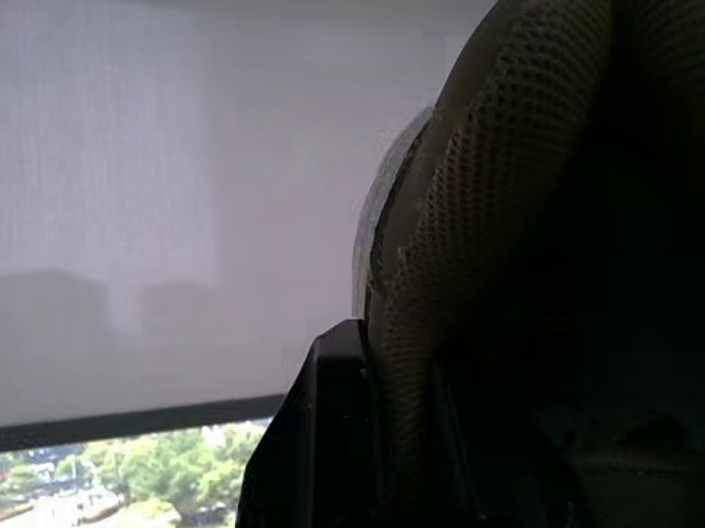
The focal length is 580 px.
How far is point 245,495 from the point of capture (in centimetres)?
6.1

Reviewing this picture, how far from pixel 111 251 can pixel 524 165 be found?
0.48 meters

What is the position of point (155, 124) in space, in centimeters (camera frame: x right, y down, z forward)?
(-17.3, -12.2, 50.1)

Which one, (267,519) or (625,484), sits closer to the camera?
(267,519)

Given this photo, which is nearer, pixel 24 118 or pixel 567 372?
pixel 567 372

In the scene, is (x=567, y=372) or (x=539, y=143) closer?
(x=539, y=143)

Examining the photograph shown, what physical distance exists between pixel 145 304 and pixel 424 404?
47.2 cm

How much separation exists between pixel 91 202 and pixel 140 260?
64mm

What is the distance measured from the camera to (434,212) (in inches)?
2.63

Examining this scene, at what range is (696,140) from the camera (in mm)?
73

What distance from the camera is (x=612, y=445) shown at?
9.9 cm

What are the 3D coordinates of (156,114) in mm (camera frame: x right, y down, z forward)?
(-171, -131, 501)

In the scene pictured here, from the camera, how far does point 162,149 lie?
1.654 feet

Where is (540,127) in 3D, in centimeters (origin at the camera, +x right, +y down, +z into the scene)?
(2.1, -1.5, 6.4)

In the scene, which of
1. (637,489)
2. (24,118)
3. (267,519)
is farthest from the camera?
(24,118)

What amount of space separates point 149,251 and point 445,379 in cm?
47.5

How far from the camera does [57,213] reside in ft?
1.55

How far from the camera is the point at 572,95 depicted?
0.215 feet

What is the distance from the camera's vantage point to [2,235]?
45.5 centimetres

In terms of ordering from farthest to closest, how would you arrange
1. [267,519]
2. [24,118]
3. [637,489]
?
[24,118]
[637,489]
[267,519]

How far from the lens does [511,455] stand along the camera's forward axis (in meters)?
0.06

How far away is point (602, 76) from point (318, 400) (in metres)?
0.05
